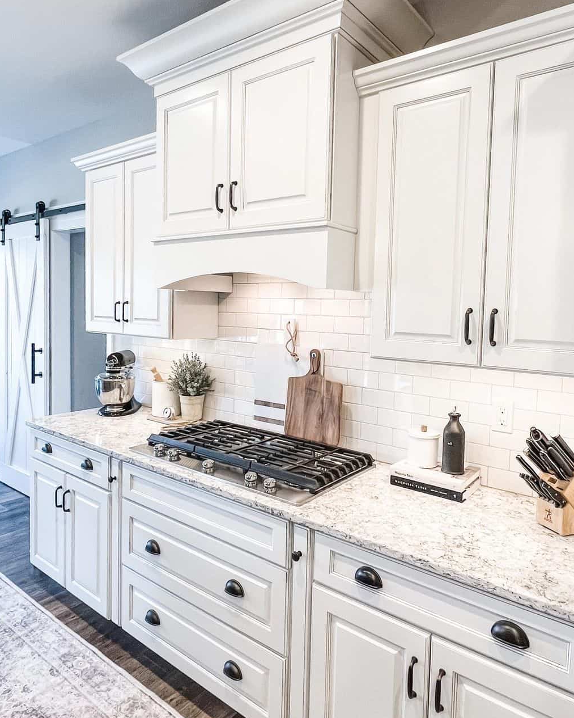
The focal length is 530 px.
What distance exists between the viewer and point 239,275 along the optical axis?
8.86 ft

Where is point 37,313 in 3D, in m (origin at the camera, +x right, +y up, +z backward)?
(-2.00, 0.37, -4.30)

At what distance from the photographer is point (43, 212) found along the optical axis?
411cm

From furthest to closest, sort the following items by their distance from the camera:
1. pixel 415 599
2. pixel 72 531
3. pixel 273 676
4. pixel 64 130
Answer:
1. pixel 64 130
2. pixel 72 531
3. pixel 273 676
4. pixel 415 599

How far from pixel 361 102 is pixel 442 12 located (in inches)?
22.5

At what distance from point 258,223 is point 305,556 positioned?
1199 millimetres

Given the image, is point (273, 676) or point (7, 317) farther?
point (7, 317)

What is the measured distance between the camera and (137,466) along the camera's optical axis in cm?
225

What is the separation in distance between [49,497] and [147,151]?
72.2 inches

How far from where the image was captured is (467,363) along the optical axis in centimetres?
168

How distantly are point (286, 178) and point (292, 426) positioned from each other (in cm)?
107

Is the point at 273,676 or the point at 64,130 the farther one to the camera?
the point at 64,130

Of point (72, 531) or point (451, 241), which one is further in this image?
point (72, 531)

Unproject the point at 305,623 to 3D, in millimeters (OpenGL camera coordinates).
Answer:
(60, -839, -1682)

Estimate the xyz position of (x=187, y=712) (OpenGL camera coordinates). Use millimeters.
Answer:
(-386, -1377, -2071)

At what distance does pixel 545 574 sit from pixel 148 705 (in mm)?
1657

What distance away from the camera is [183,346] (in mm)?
3019

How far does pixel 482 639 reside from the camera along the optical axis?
4.33 ft

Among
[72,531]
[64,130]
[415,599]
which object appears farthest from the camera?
[64,130]

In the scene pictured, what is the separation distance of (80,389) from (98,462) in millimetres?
2267

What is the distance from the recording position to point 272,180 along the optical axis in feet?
6.50

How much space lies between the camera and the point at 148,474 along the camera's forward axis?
221 cm

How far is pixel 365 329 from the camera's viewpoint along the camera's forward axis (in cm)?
223
